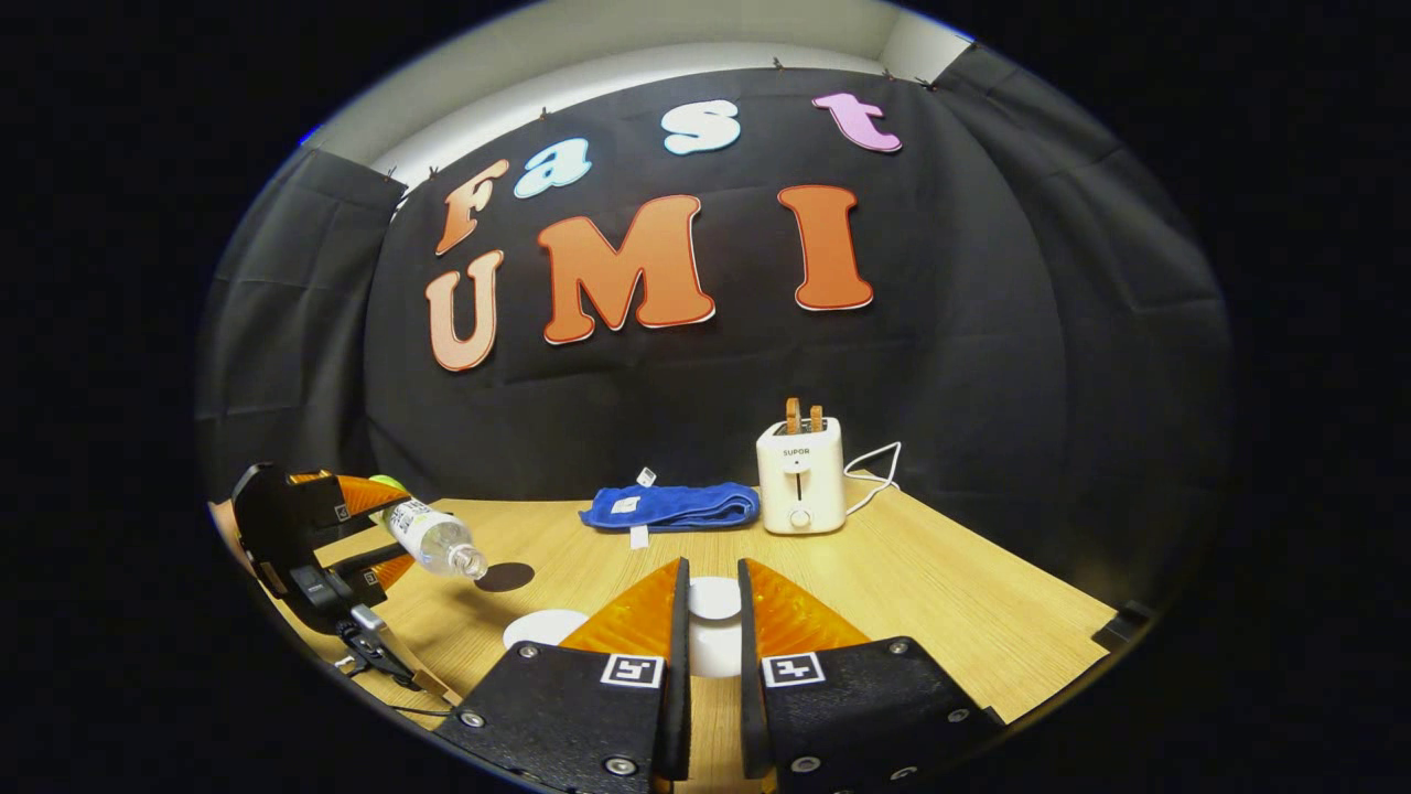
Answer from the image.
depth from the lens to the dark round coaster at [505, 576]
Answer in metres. Approx. 0.367 m
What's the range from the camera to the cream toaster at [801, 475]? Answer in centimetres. Approx. 42.1 cm
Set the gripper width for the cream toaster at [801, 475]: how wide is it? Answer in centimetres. Approx. 11.3 cm
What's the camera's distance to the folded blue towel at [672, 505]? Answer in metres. Approx. 0.554 m
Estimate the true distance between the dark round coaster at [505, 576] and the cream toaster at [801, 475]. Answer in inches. Approx. 16.8 in
